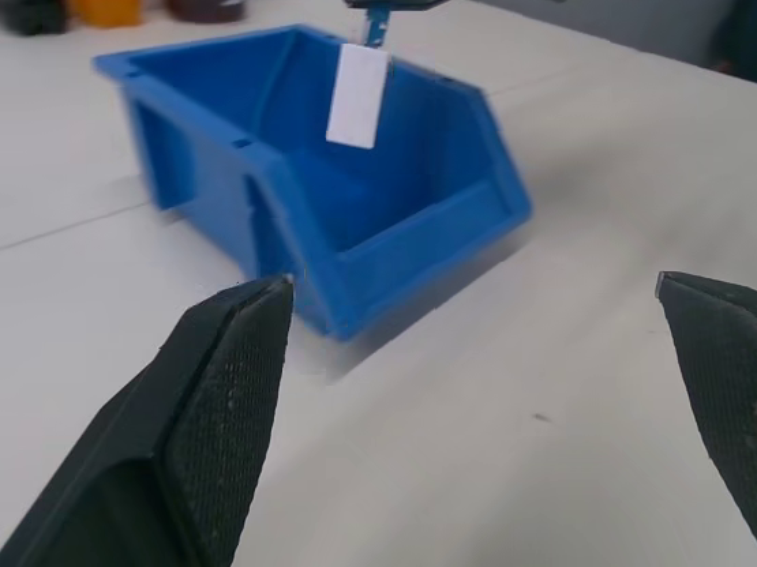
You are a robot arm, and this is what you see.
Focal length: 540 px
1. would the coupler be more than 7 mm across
yep
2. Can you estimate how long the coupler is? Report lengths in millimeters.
38 mm
